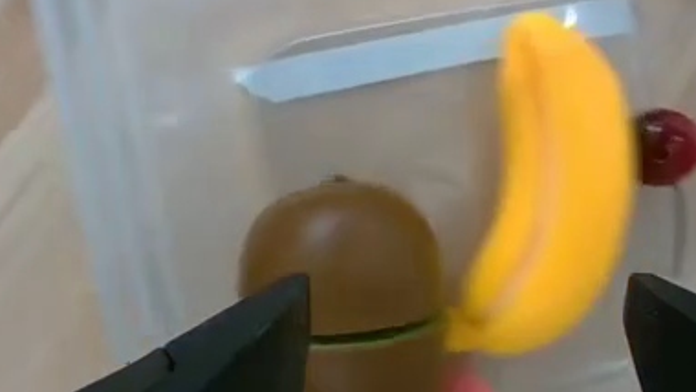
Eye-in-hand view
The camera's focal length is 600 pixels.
[INFO] greater camera distance (the small red berry near (665,147), the kiwi near (341,306)): The small red berry.
[INFO] distance from camera to the surface at (15,174): 184 millimetres.
[INFO] depth reading for the surface at (676,191): 182 millimetres.
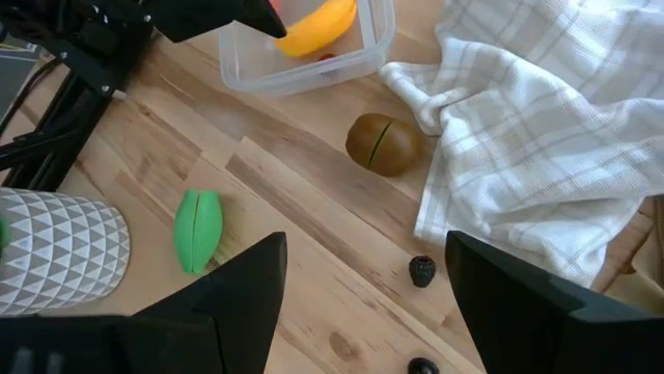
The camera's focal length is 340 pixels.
[INFO] greater camera distance (the kiwi near (383,144), the surface at (208,135)): The surface at (208,135).
[INFO] distance from camera to the surface at (432,337): 291 millimetres.
[INFO] depth reading for the surface at (303,314): 327 millimetres.
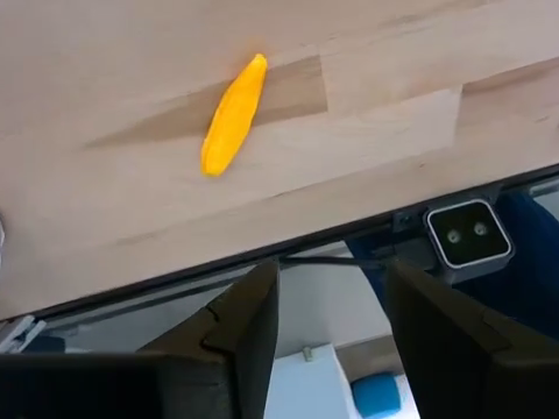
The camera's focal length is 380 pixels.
[INFO] greater camera distance (the surface at (144,107), the surface at (453,129)): The surface at (453,129).
[INFO] distance from camera to the surface at (457,80): 188 millimetres.
[INFO] depth reading for the bare wooden table near (396,106): 196 millimetres.
